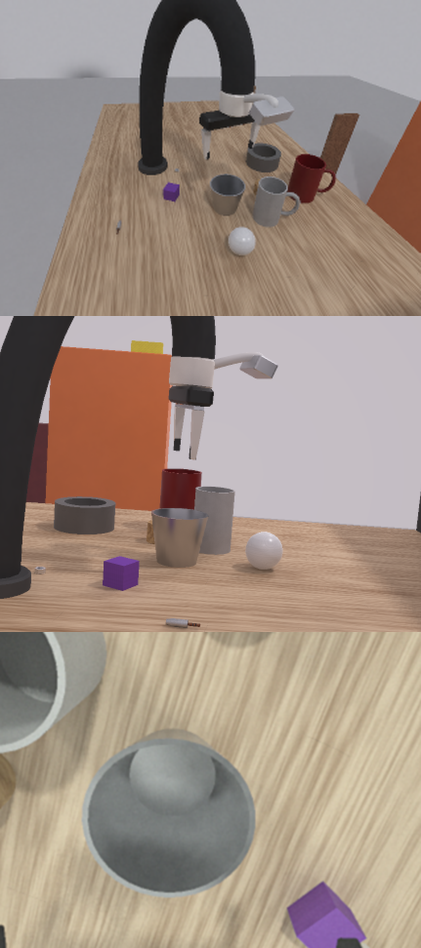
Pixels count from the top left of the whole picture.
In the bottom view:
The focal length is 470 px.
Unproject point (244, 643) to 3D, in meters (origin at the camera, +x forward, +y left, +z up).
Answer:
(0.280, -0.019, 0.085)

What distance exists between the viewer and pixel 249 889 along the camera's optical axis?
1.112 ft

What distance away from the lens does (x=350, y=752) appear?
0.307 meters

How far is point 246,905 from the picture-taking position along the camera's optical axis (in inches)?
13.52

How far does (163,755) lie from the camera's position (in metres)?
0.297

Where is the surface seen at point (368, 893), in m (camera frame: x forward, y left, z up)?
(0.344, -0.113, -0.074)

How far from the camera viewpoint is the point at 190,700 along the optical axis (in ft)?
0.951

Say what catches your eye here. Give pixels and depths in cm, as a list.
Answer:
- cube (323, 922): 31.2 cm
- cup (168, 814): 31.1 cm

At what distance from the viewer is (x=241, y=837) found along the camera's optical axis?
9.73 inches

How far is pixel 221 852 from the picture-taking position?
26.0 cm

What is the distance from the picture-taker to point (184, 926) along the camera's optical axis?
348 mm

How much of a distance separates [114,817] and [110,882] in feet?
0.270
